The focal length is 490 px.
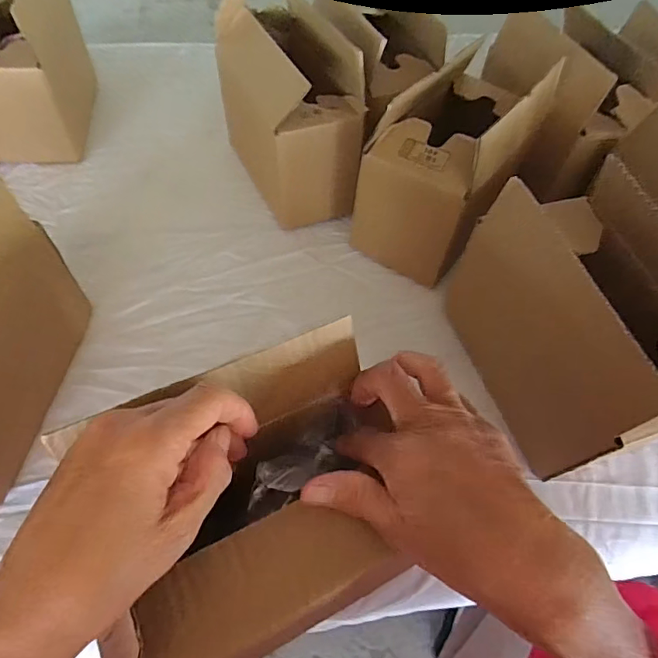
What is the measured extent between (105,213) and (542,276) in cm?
44.3

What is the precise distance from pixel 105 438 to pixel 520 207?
0.274m

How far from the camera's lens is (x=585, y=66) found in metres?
0.430

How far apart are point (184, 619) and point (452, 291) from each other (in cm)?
31.4

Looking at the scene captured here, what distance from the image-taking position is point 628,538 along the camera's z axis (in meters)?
0.377

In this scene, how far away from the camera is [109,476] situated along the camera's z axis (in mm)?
186

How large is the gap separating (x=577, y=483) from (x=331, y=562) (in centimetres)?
24.2

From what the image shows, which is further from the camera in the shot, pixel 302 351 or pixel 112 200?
pixel 112 200

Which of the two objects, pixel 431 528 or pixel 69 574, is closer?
pixel 69 574

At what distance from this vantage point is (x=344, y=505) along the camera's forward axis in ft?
0.798

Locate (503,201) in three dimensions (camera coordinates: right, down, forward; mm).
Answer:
(118, -86, 332)

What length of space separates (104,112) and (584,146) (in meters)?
0.568

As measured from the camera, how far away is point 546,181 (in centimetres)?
49.5

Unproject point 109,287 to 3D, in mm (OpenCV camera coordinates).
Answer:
(-206, -39, 463)

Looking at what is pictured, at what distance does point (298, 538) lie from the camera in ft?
0.816

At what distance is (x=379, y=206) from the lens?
44.7 centimetres

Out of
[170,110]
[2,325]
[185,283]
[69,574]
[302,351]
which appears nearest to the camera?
[69,574]

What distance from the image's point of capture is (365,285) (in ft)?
1.605

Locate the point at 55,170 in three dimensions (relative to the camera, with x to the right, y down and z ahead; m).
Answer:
(-0.316, -0.183, 0.570)

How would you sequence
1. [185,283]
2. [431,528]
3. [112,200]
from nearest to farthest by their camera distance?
[431,528] → [185,283] → [112,200]

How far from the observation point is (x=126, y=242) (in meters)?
0.505

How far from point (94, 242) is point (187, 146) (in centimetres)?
18.3

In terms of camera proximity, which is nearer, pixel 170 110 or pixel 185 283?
pixel 185 283
